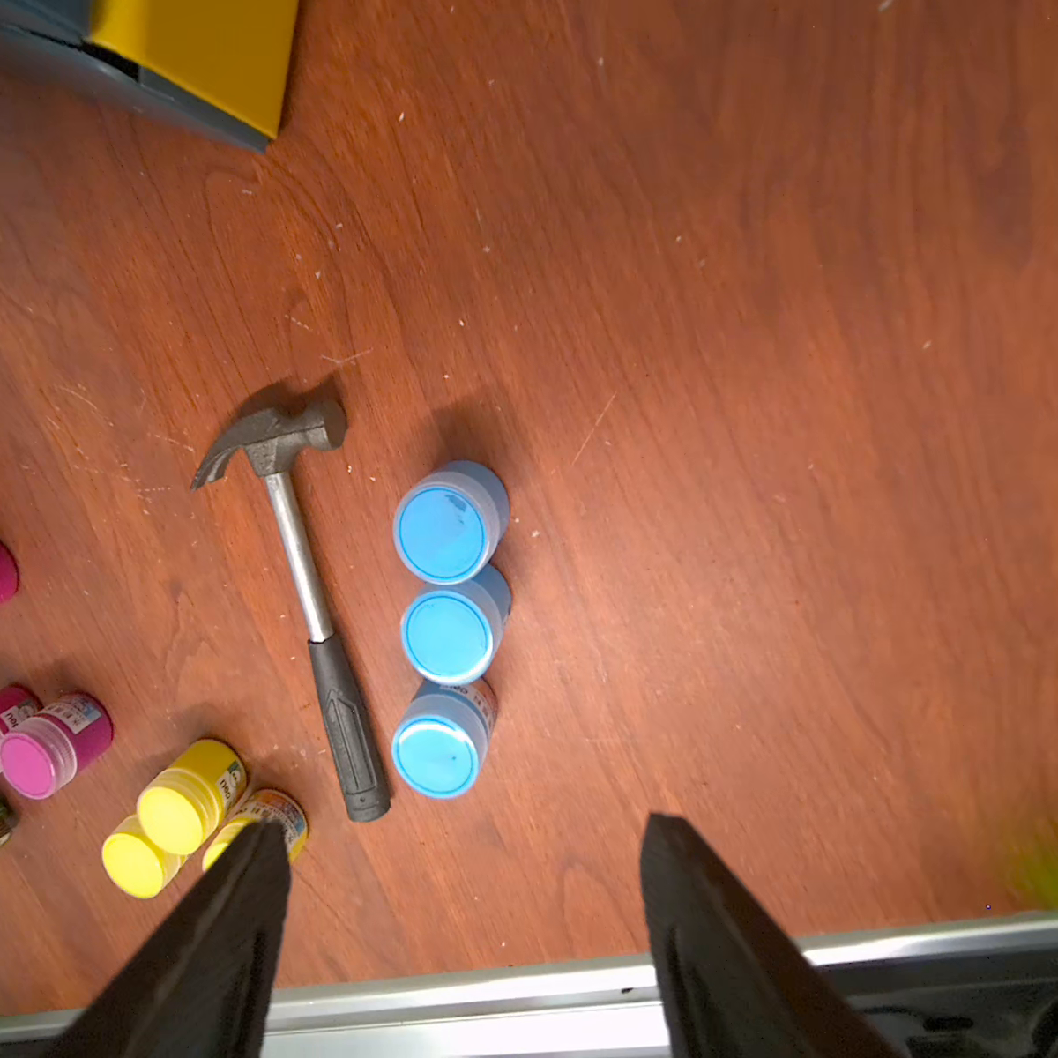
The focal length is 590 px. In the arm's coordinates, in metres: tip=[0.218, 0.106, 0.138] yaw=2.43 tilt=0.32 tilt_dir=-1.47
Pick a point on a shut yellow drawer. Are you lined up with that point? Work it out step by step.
Shut yellow drawer: at (200, 56)
Going straight down, the gripper lands at: (554, 579)
Offset right in the picture ≈ -0.091 m
Offset up in the picture ≈ 0.142 m
Picture right, in the arm's axes = (cos(yaw), sin(yaw)) = (cos(2.43), sin(2.43)) = (-0.757, 0.653)
Picture up, in the arm's axes = (-sin(yaw), cos(yaw)) = (-0.653, -0.757)
Move = offset right · picture right + offset up · picture up = -0.091 · (-0.757, 0.653) + 0.142 · (-0.653, -0.757) = (-0.024, -0.167) m
Target = tip + move = (0.218, 0.106) + (-0.024, -0.167) = (0.194, -0.061) m
Length of the move = √((-0.024)² + (-0.167)²) = 0.169 m
Lined up (within 0.02 m)? 0.169 ≥ 0.02, so no
